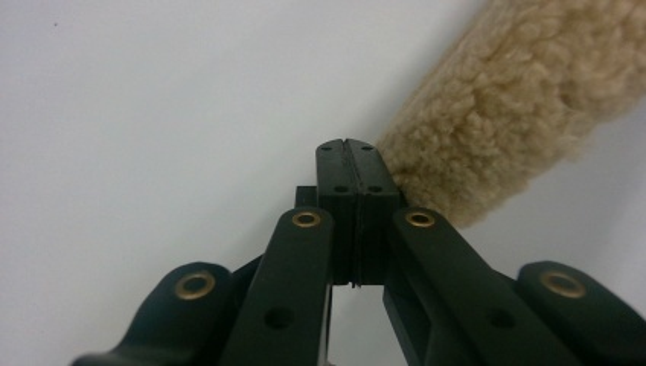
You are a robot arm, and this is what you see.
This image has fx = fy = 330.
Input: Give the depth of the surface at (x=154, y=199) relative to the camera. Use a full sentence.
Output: The estimated depth of the surface at (x=154, y=199) from the camera is 0.165 metres.
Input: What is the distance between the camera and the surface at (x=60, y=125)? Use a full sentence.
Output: The surface at (x=60, y=125) appears at a camera distance of 0.190 metres.
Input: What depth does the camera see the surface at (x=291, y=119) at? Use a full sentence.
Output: In this image, the depth of the surface at (x=291, y=119) is roughly 0.185 metres.
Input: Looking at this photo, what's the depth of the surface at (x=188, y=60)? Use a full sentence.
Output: The distance from the camera to the surface at (x=188, y=60) is 0.212 metres.
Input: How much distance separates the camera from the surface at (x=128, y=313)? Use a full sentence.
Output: The camera sees the surface at (x=128, y=313) at a depth of 0.140 metres.
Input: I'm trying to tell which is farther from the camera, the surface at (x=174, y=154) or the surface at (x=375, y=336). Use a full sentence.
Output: In this photo, of the surface at (x=174, y=154) and the surface at (x=375, y=336), the more distant one is the surface at (x=174, y=154).
